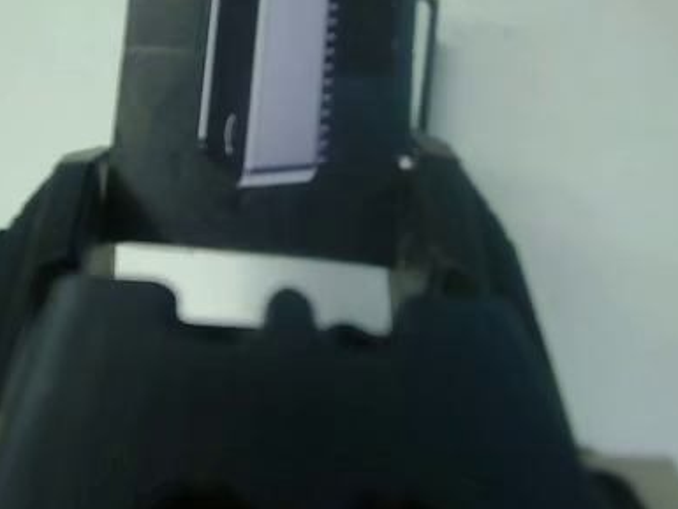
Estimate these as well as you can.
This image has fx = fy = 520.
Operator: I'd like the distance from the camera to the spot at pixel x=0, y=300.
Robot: Approximately 70 millimeters.
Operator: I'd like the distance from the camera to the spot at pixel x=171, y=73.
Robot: Approximately 99 millimeters.
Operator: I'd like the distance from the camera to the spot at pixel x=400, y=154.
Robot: Approximately 104 millimeters.
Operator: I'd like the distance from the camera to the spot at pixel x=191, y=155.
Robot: Approximately 99 millimeters.
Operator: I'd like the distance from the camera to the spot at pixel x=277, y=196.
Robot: Approximately 100 millimeters.
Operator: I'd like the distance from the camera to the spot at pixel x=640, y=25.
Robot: Approximately 260 millimeters.
